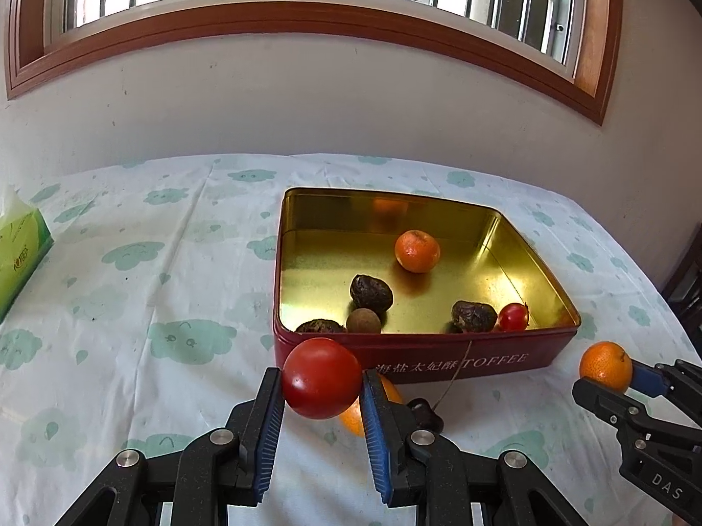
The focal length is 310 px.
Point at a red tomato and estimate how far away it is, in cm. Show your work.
Pixel: (320, 373)
Edges: (287, 356), (352, 402)
Apparent span = sqrt((352 - 287)^2 + (402 - 356)^2) = 80 px
Actual span ≈ 2.9 cm
Distance from the camera = focal length * actual span / apparent span = 310 * 2.9 / 80 = 11.2 cm
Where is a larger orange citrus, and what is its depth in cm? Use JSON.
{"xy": [348, 423], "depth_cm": 15.9}
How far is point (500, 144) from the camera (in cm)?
59.3
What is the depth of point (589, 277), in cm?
32.4
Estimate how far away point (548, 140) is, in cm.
57.6
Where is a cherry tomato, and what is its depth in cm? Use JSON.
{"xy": [513, 317], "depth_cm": 22.4}
